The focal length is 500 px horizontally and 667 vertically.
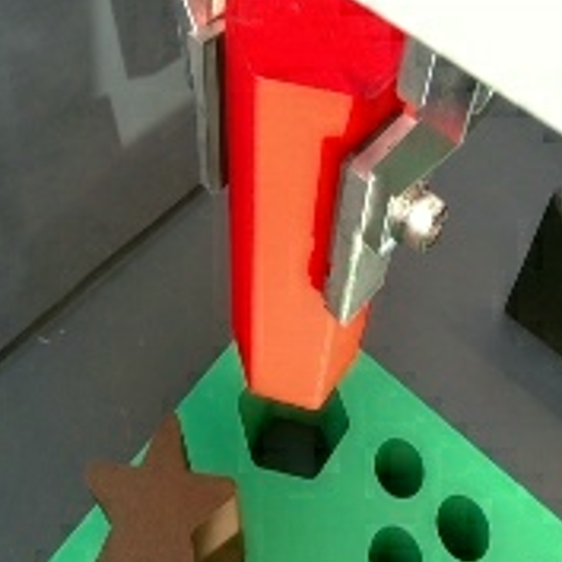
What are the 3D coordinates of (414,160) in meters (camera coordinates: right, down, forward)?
(0.030, -0.020, 0.116)

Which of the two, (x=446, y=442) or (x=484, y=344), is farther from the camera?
(x=484, y=344)

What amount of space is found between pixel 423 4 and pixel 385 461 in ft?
0.634

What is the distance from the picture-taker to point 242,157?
0.442 feet

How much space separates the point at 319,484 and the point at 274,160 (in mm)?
129

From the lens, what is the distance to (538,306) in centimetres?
31.0

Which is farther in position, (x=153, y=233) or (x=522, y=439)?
(x=153, y=233)

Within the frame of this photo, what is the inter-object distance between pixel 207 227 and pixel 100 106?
0.319 feet

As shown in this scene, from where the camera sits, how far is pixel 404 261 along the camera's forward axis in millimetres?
353

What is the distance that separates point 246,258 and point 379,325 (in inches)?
7.51

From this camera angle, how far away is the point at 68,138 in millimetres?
332

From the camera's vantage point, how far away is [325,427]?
27.1 cm

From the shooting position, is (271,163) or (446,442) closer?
(271,163)

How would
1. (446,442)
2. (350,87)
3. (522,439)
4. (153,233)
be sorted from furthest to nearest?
1. (153,233)
2. (522,439)
3. (446,442)
4. (350,87)

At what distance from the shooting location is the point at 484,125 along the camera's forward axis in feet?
1.405

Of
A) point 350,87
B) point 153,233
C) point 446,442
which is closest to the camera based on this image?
point 350,87

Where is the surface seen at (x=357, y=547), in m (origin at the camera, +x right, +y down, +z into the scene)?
(0.032, 0.084, 0.204)

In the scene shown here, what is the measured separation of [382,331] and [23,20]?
10.87 inches

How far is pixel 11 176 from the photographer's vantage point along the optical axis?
0.313m

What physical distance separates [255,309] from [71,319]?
21.7 cm

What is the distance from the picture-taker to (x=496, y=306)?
13.11 inches

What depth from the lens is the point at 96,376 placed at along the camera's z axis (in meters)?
0.305

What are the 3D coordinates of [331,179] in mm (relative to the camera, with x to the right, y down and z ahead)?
(13, -19, 128)
